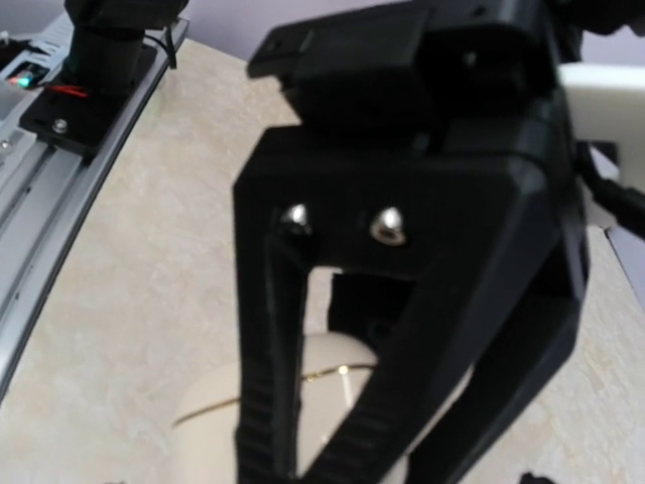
The distance from the camera to the spot at pixel (201, 221) is 15.8 inches.
Compared with the spot at pixel (420, 265), the spot at pixel (564, 391) is farther from the lens by 14.5 inches.
From where the picture was taken, the spot at pixel (263, 352) is about 3.9 inches away.
In camera coordinates, the spot at pixel (272, 454) has a depth of 3.5 inches.
From where the picture was taken, the spot at pixel (265, 207) is about 4.2 inches away.
The photo places the spot at pixel (485, 253) at a depth of 3.1 inches.
